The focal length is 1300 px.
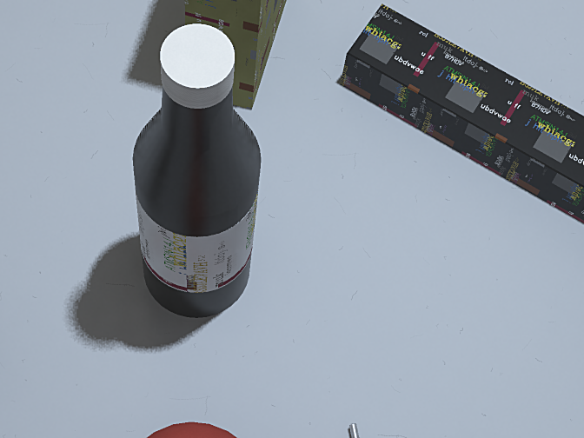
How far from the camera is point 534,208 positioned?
76.4cm

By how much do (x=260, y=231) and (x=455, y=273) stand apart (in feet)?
0.377

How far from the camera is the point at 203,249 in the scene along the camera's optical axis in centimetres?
63.2

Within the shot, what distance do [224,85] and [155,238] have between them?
0.135 metres

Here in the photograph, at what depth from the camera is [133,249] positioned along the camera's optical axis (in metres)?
0.736

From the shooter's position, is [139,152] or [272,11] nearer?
[139,152]

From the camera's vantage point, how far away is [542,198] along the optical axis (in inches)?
30.07

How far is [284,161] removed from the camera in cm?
76.5

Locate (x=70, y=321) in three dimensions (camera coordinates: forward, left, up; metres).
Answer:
(0.716, 0.122, -0.056)

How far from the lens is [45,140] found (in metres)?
0.760

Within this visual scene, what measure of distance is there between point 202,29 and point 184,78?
24 mm

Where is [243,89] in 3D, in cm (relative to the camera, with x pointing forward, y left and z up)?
(75.8, 2.8, 7.5)

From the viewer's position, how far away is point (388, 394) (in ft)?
2.334

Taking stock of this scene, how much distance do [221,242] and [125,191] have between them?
0.138m

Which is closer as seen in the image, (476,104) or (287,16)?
(476,104)

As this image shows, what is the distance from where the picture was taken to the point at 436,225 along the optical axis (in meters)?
0.755

